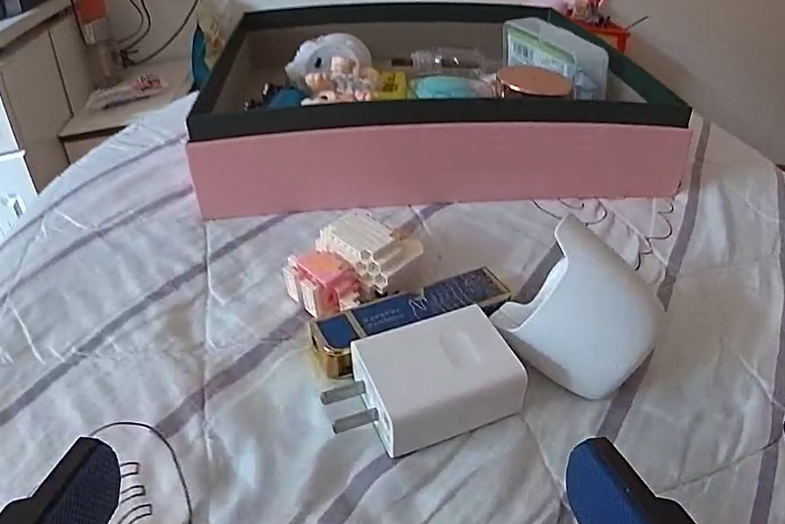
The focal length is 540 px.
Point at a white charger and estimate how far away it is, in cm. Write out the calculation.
Position in the image: (431, 380)
Opposite edges: (402, 327), (444, 439)
Size in pixels = √((444 − 402)² + (439 − 327)²) = 120 px
True size ≈ 4.1 cm
Depth = focal length × true size / size in pixels = 540 × 4.1 / 120 = 18.4 cm
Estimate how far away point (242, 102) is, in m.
0.364
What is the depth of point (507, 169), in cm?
27.2
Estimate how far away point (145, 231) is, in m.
0.275
